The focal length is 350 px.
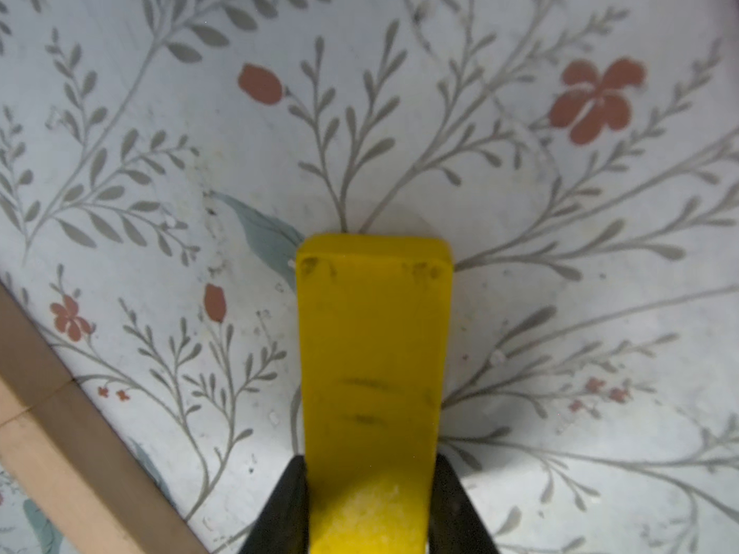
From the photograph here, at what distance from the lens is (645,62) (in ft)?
0.198

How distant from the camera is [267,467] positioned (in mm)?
107

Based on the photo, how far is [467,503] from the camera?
7.5 centimetres

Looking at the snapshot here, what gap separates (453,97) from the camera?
0.221 feet

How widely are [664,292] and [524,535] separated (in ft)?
0.234

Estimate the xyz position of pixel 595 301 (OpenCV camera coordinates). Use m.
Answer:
(0.048, 0.005, 0.075)

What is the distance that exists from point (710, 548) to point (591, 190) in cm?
9.2

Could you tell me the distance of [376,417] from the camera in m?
0.077

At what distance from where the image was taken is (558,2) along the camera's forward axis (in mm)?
60

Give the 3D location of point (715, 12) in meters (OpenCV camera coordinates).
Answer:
(0.056, -0.040, 0.057)

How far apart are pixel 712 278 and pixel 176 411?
0.137 m

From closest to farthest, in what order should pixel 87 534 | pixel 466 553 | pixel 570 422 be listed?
pixel 466 553, pixel 570 422, pixel 87 534

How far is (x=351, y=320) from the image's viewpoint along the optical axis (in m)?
0.071

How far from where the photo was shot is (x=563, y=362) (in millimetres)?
80

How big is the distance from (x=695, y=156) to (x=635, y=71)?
18 millimetres

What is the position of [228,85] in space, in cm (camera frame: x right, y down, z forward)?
(-3.0, -3.8, 7.4)

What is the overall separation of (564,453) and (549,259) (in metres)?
0.048

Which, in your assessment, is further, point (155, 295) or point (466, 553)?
point (155, 295)

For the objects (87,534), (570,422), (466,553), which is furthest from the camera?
(87,534)

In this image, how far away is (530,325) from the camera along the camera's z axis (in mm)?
79

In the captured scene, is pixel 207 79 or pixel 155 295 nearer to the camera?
pixel 207 79

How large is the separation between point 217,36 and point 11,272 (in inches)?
3.52

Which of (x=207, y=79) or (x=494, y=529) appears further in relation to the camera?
(x=494, y=529)
